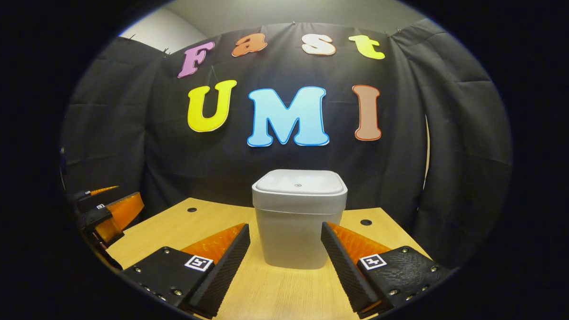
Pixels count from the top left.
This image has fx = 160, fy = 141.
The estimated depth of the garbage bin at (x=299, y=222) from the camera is 267 mm.
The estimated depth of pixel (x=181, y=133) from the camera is 702 mm.
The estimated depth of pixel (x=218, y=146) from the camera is 694 mm.
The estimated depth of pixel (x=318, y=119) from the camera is 614 mm.
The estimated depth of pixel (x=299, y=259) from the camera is 296 mm.
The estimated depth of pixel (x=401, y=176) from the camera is 627 mm.
